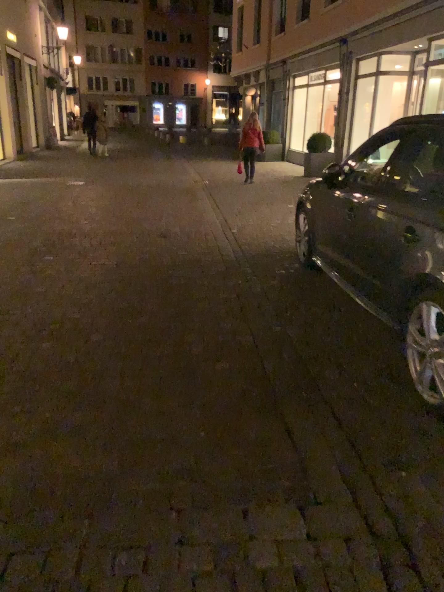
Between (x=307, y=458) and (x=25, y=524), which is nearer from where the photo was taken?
(x=25, y=524)

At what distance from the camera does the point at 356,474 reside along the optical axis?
2018 millimetres

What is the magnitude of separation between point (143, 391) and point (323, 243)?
2.17 metres

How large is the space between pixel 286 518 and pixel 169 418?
78cm

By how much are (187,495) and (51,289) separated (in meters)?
2.73

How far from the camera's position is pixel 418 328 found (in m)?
2.56

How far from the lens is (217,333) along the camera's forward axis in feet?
11.0

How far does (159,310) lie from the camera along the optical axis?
373 cm

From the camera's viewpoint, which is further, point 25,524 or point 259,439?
point 259,439

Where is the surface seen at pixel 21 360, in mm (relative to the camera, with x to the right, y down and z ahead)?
(-1173, 417, 2893)

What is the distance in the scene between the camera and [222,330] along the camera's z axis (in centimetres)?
340

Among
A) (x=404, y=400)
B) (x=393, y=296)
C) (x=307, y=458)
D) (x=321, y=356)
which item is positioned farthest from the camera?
(x=321, y=356)

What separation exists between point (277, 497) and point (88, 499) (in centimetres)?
71

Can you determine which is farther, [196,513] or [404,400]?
[404,400]

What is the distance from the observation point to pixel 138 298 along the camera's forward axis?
3955mm

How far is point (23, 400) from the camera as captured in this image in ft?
8.13

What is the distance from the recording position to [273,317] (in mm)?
3656

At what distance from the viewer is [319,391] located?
2.64 meters

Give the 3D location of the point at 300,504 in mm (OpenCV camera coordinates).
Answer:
(298, 803, 1848)

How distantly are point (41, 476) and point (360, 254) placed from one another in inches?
90.2

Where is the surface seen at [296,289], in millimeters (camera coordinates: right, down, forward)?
(646, -4, 4254)

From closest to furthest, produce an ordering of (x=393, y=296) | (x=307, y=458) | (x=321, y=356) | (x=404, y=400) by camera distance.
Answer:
1. (x=307, y=458)
2. (x=404, y=400)
3. (x=393, y=296)
4. (x=321, y=356)

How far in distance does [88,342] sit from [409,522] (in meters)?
2.11
